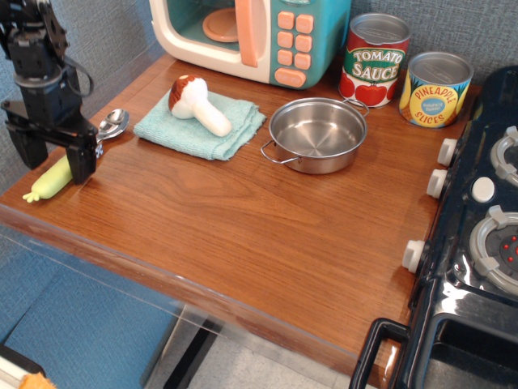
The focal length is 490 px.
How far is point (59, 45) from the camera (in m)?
0.42
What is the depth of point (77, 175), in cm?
47.7
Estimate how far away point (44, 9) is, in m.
0.38
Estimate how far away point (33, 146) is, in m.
0.49
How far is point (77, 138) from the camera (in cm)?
45.6
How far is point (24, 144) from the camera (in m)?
0.48
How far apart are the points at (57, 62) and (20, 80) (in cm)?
3.4
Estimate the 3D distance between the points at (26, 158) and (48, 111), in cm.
7.8
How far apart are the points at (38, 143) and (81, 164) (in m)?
0.07
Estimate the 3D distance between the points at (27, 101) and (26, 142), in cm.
5.6
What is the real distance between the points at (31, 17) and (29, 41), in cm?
3.7
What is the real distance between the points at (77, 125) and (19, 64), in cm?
7.0
